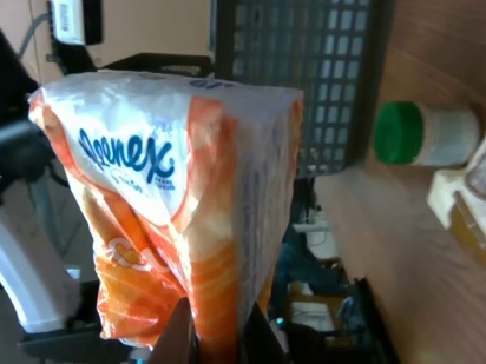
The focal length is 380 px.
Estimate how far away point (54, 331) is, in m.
0.445
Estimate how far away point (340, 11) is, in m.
0.563
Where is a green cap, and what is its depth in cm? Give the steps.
Location: (400, 127)
Endpoints: (398, 101), (398, 163)
Span in the image = 163 − 101 = 62 px
Physical span ≈ 6.2 cm
Depth = focal length × physical span / span in the image = 380 × 6.2 / 62 = 38.0 cm
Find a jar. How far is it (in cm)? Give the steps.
Location: (426, 133)
Endpoints: (425, 165), (428, 106)
Span in the image = √((428 − 425)² + (165 − 106)²) = 59 px
Physical span ≈ 5.9 cm
Depth = focal length × physical span / span in the image = 380 × 5.9 / 59 = 38.0 cm
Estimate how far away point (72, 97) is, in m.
0.073
